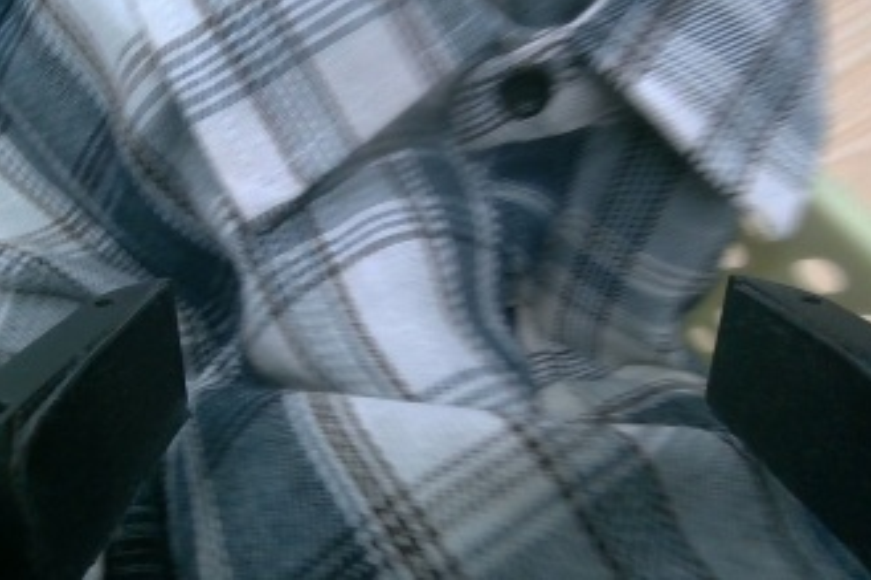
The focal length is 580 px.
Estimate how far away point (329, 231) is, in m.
0.097
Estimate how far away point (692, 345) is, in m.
0.157
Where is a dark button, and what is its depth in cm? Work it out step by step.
Pixel: (525, 91)
Edges: (499, 94), (549, 94)
Size in the image = 549 - 499 = 50 px
Physical size ~ 1.0 cm
Distance from the camera = focal length * physical size / size in the image = 580 * 1.0 / 50 = 11.6 cm
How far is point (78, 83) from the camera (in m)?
0.119
